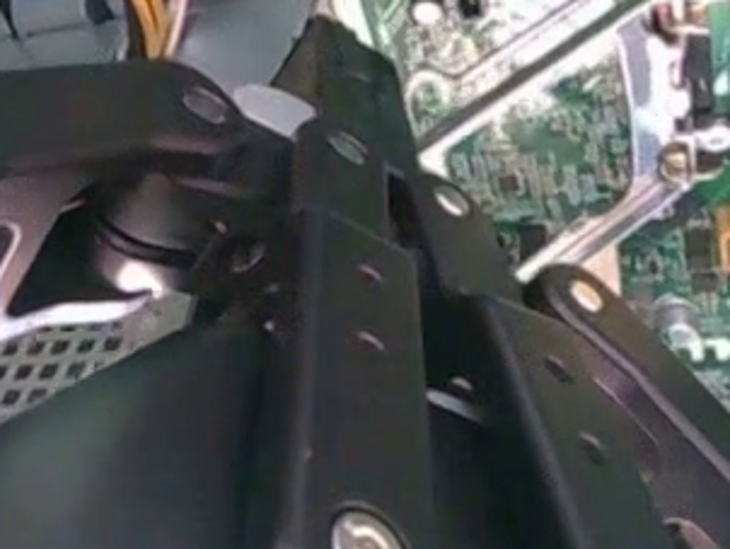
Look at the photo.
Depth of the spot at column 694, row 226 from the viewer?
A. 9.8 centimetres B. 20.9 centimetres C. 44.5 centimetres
B
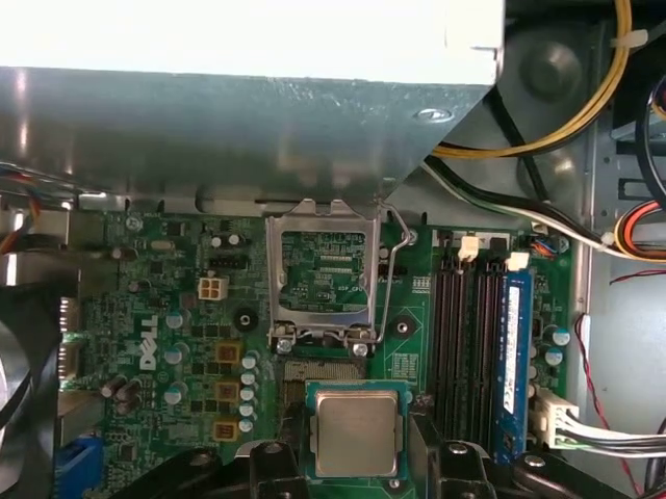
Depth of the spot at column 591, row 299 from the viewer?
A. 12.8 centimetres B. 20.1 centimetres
B
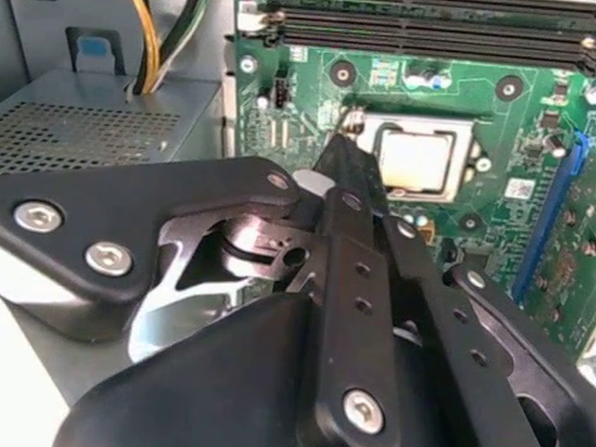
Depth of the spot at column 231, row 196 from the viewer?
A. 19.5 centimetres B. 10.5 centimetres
B
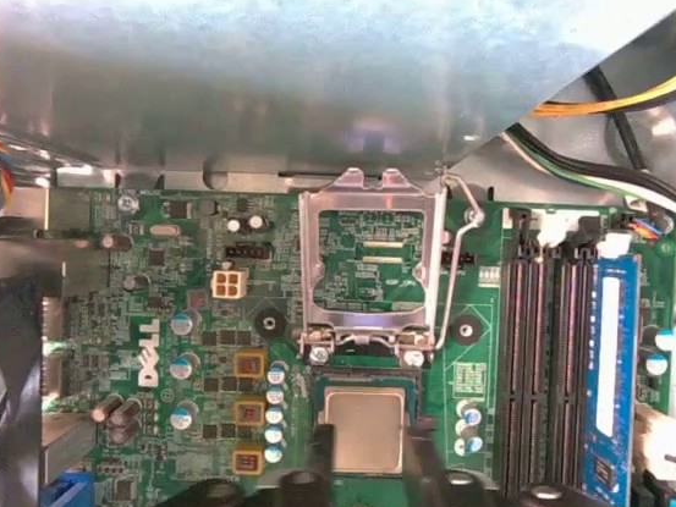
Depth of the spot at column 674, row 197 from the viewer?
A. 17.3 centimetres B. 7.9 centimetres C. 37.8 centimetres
A
